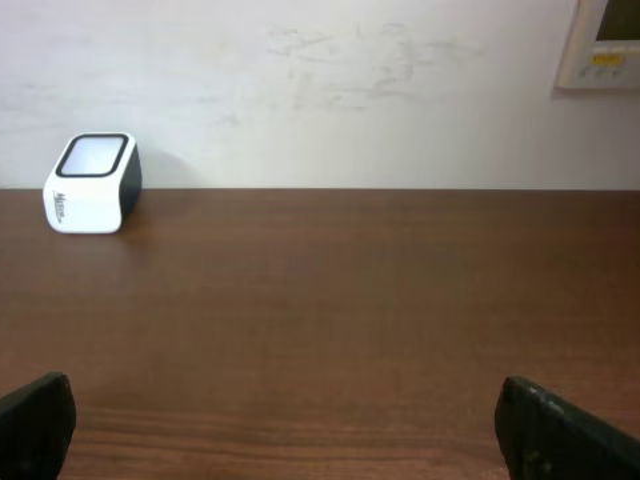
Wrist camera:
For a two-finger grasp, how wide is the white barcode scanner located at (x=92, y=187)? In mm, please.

112

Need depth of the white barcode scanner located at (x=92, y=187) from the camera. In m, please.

0.494

